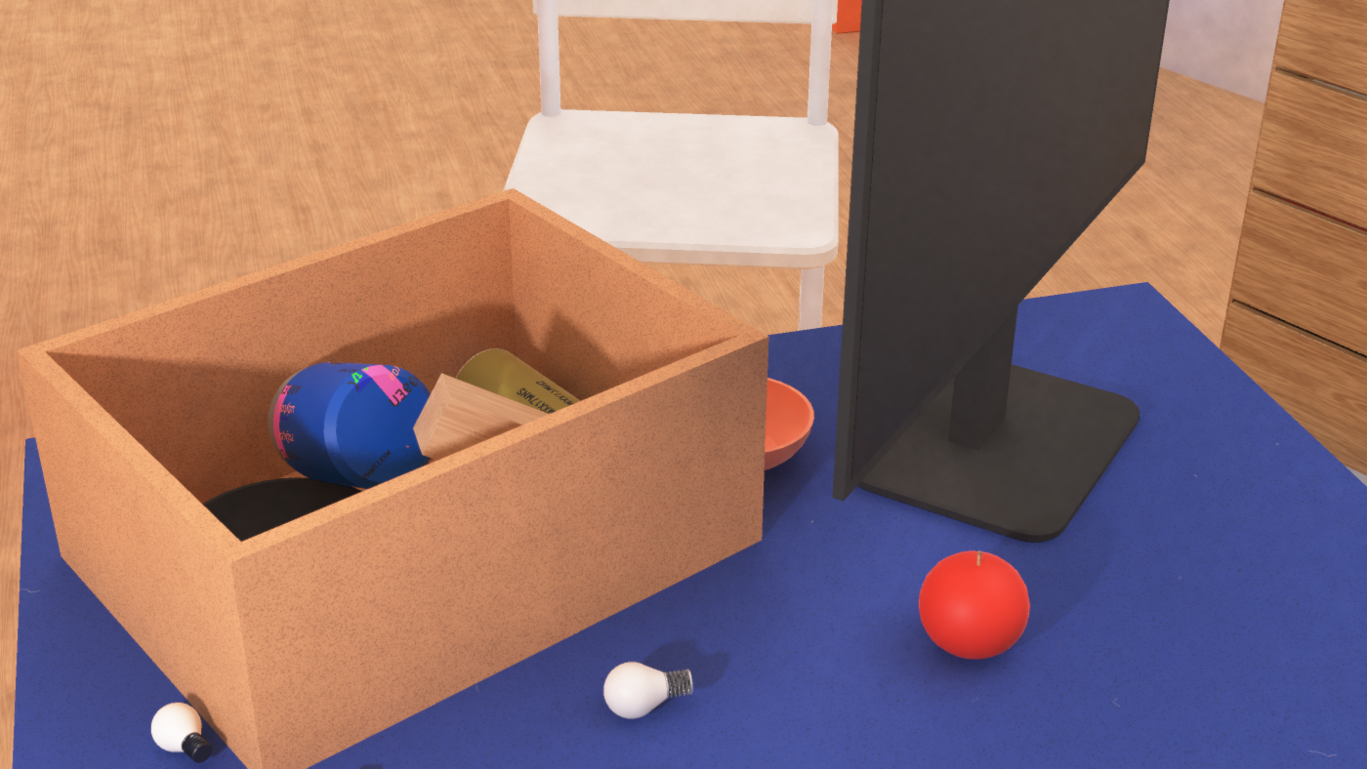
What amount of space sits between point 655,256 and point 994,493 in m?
0.97

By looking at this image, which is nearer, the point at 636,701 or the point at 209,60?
the point at 636,701

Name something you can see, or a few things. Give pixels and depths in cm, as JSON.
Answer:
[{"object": "jar", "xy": [349, 423], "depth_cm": 120.7}]

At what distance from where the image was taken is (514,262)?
56.17 inches

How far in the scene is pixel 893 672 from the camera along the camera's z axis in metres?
1.19

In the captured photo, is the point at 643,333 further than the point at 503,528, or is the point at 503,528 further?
the point at 643,333

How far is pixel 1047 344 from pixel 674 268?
1.66 meters

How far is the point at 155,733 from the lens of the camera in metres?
1.10

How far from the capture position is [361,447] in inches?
47.76

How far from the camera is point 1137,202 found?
340.9 centimetres

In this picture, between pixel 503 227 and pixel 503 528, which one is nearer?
pixel 503 528

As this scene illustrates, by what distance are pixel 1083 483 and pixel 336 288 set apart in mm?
574

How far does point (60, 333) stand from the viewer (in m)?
2.96

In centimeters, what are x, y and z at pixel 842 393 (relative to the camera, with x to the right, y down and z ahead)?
(9.6, 0.6, 109.1)

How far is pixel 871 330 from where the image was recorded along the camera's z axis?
108.8 cm

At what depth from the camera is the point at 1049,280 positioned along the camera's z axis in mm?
3140

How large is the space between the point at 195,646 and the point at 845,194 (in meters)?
2.46

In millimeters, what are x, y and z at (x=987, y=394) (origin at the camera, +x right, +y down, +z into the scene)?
(231, 8, 1374)
